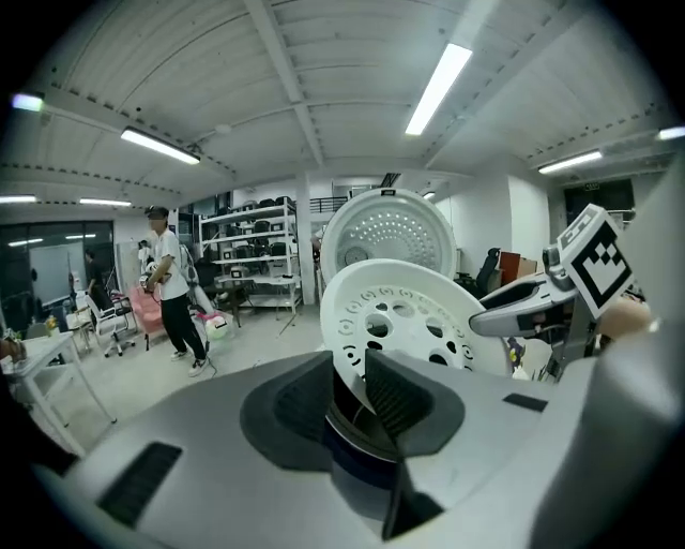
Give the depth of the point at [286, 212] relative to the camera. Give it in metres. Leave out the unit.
2.44
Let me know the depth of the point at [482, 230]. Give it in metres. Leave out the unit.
2.72
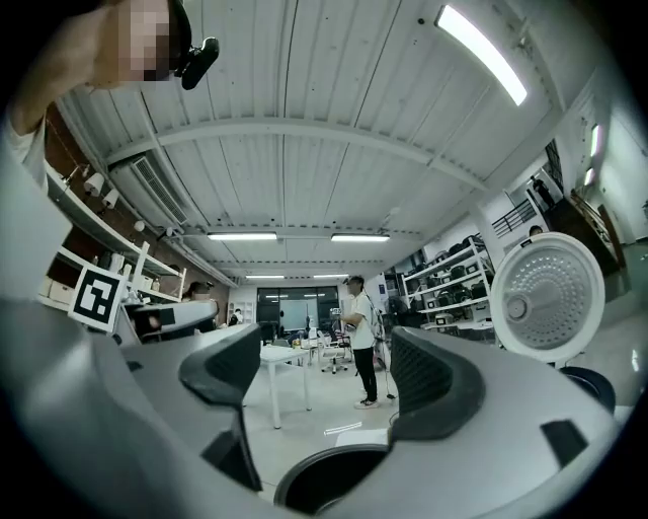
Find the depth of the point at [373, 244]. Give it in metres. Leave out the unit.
3.88
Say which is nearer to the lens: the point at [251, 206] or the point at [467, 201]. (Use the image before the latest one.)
point at [251, 206]
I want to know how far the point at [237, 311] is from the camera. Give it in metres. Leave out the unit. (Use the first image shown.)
2.21
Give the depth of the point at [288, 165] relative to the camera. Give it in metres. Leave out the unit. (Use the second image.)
1.72
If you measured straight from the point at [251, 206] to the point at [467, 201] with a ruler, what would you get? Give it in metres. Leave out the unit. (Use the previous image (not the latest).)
4.56
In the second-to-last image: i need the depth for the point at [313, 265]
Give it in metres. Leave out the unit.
3.06
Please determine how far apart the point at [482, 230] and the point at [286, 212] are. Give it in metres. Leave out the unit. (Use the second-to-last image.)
3.80
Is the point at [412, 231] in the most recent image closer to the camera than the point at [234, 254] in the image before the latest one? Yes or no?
no
